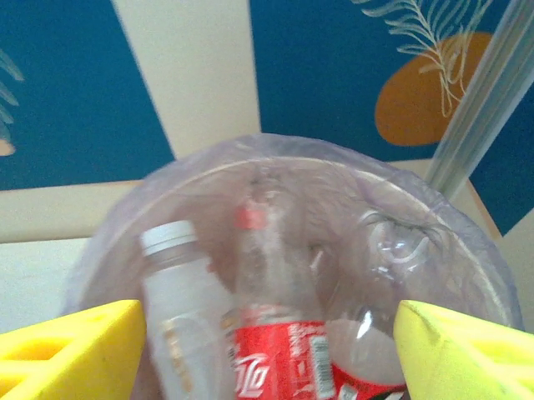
In this photo, is the gripper on the left or the right side of the white cap seen at (169, 235)?
Right.
one word, left or right: which side of the red-printed label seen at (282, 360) is the white cap seen at (169, 235) on in the picture?
Left.
Against the white cap seen at (169, 235), is the red-printed label down or up in the picture?
Down.
